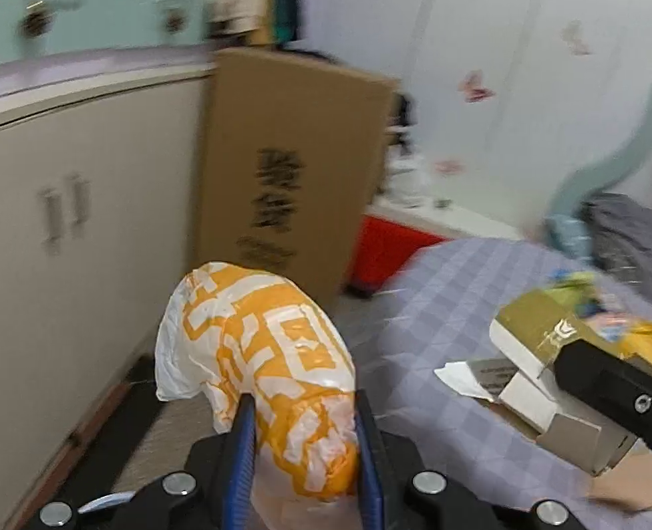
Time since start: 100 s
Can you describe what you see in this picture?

A gripper holds a crumpled orange-and-white plastic bag in a bedroom with a white cabinet, a tall cardboard box and a bed with a checked cover that has an opened carton on it.

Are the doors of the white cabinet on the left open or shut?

The cabinet doors are shut.

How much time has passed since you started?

100 seconds

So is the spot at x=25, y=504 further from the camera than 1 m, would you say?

no

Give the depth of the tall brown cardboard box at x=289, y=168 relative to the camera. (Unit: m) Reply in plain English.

About 1.001 m from the camera.

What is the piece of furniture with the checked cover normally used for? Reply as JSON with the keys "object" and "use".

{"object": "bed", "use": "sleeping or resting on"}

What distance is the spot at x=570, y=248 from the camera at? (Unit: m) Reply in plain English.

About 1.411 m.

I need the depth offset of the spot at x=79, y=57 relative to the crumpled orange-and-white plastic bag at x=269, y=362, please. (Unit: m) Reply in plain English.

Approximately 0.483 m.

